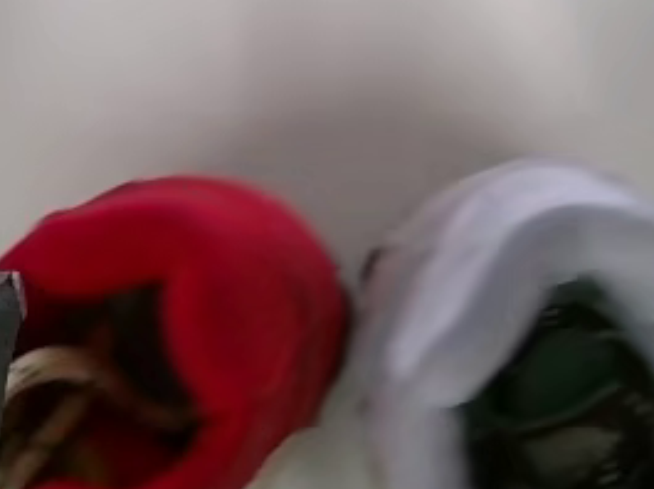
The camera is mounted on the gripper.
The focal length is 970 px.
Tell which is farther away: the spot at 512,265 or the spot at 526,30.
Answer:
the spot at 526,30
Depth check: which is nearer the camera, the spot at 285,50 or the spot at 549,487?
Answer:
the spot at 549,487
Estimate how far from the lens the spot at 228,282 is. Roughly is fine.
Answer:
around 14 centimeters
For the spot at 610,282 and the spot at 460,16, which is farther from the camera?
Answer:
the spot at 460,16
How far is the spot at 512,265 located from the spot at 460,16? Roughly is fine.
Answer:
around 8 centimeters
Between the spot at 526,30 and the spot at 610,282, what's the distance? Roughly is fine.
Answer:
around 7 centimeters
